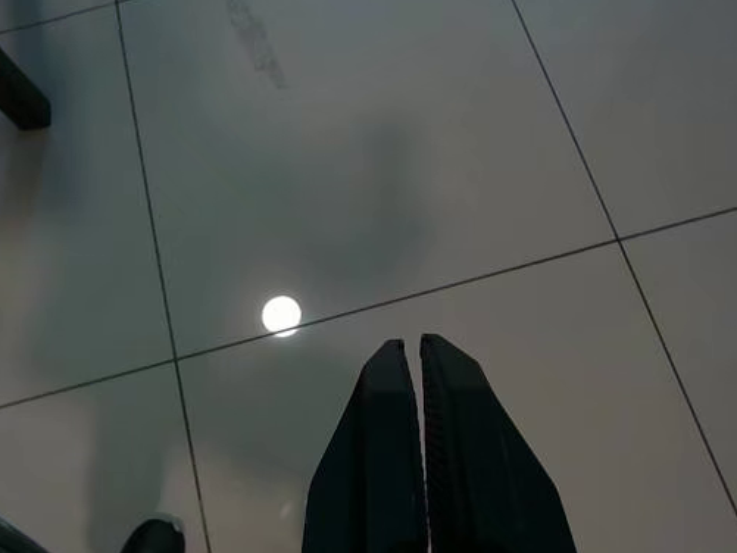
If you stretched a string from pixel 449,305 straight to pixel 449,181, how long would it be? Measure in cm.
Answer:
I get 17.2 cm.
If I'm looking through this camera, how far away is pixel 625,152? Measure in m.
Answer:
0.805 m from the camera.
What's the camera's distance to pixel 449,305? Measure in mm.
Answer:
Close to 733 mm.
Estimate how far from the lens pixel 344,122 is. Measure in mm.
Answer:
About 830 mm.
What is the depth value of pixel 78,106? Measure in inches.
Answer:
I'd estimate 33.5 in.
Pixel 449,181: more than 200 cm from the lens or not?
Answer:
no
